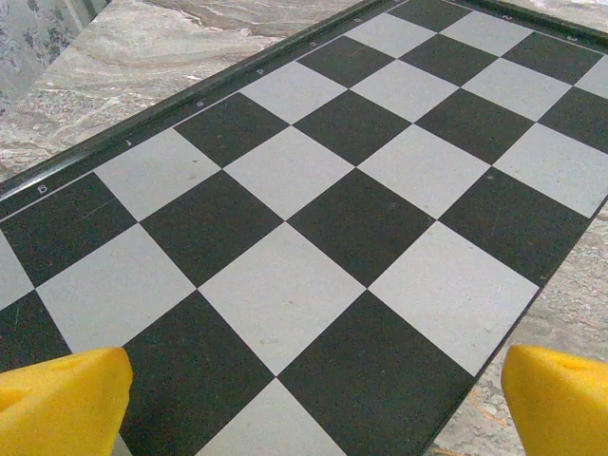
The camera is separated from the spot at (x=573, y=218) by 14 cm.
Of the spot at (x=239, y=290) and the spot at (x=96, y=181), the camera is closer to the spot at (x=239, y=290).
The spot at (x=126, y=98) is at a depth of 26 cm.
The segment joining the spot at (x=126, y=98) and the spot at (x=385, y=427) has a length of 26 cm.
